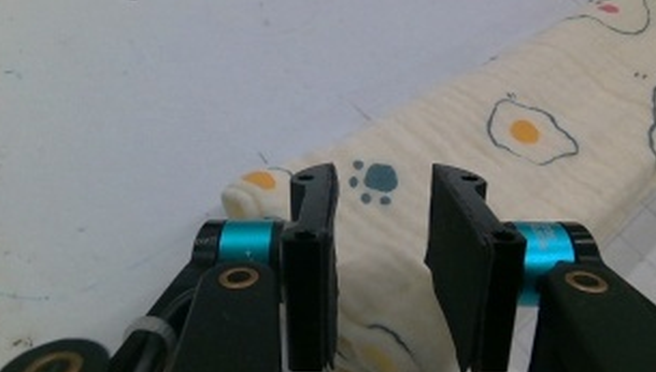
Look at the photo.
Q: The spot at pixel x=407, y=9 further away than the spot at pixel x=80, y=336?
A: Yes.
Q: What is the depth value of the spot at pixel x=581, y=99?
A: 6.4 inches.
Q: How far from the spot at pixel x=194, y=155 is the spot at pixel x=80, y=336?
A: 2.5 inches.
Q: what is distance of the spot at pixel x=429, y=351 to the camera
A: 3.7 inches.
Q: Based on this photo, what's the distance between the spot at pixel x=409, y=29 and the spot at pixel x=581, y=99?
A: 3.2 inches.
